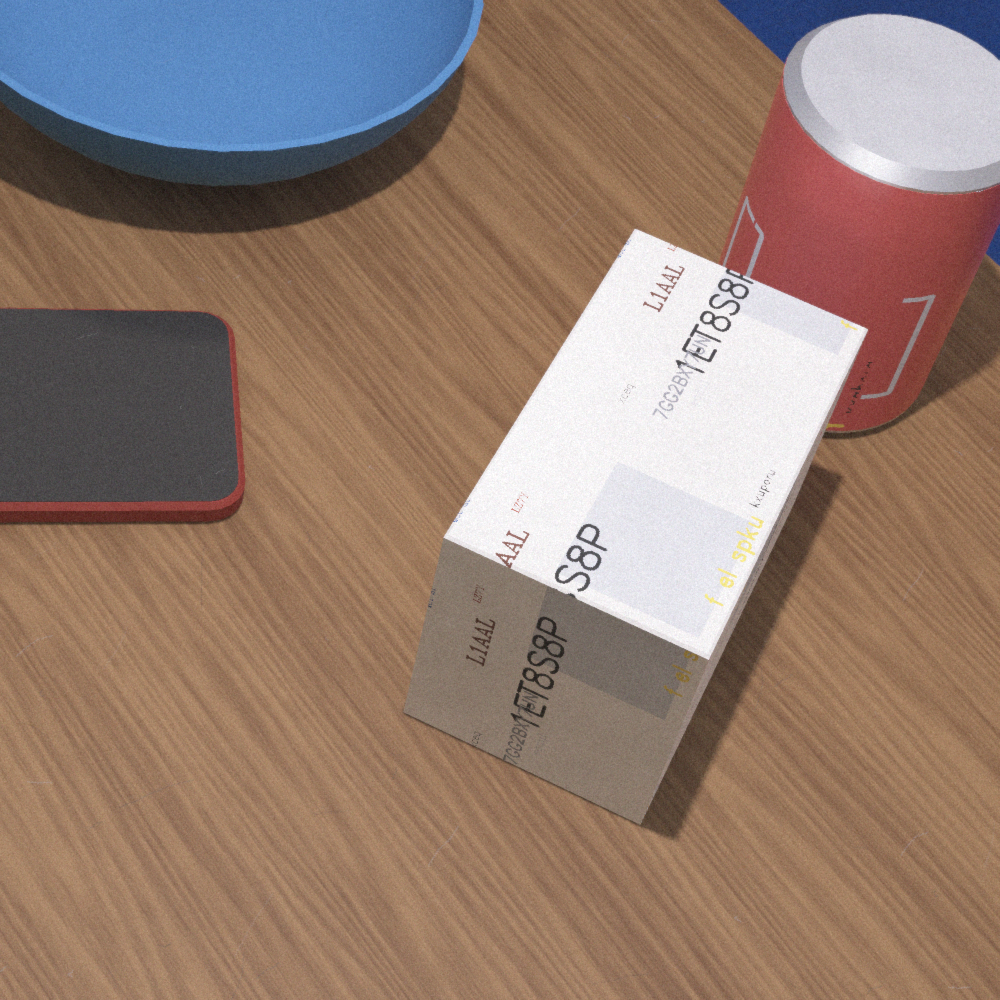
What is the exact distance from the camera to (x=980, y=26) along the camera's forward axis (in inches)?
90.87

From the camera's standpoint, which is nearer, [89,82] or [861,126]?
[861,126]

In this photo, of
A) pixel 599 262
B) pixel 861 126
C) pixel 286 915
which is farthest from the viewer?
pixel 599 262

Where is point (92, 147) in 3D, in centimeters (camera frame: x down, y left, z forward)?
(-10.5, 12.2, 64.6)

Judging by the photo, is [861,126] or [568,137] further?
[568,137]

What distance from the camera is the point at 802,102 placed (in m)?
0.600

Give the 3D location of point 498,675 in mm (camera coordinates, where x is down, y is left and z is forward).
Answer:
(45, 0, 552)

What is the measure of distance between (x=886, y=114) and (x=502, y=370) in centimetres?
14.3

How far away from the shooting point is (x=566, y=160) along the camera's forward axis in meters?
0.732

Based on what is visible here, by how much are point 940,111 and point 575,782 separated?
8.39 inches

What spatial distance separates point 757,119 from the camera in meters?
0.762

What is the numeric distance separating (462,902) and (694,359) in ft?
0.505

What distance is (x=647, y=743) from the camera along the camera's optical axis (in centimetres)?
54.6

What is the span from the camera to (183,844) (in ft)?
1.797

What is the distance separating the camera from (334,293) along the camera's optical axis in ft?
2.219

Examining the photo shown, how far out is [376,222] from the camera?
2.293ft

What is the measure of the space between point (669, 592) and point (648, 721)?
0.037 meters

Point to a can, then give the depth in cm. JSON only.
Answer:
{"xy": [876, 194], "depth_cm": 59.3}
